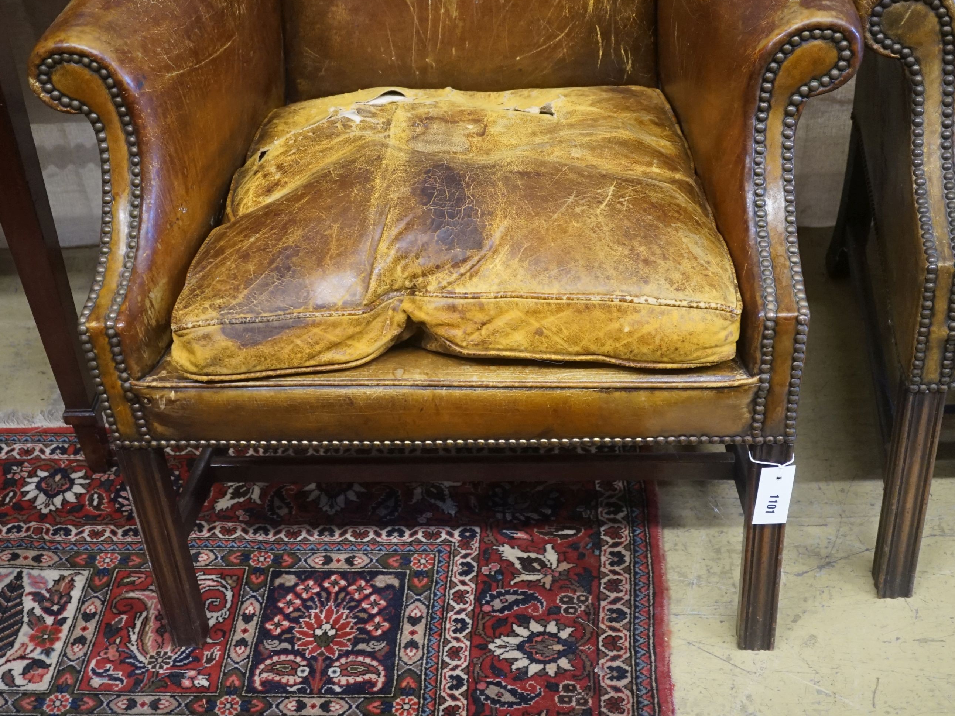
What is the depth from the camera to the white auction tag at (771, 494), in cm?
140.3
